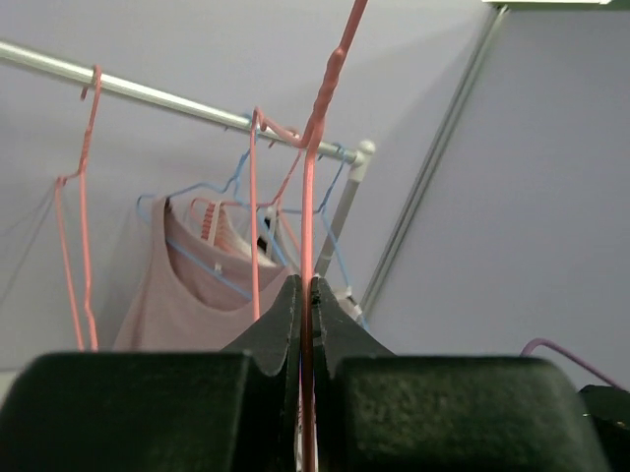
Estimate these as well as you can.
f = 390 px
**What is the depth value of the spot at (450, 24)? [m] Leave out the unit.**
0.842

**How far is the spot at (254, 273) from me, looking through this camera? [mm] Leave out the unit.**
488

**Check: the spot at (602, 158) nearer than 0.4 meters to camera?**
no

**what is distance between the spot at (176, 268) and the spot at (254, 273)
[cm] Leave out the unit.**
15.1

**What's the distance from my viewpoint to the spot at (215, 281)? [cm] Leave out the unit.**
53.0

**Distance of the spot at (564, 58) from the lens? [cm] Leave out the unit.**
78.8

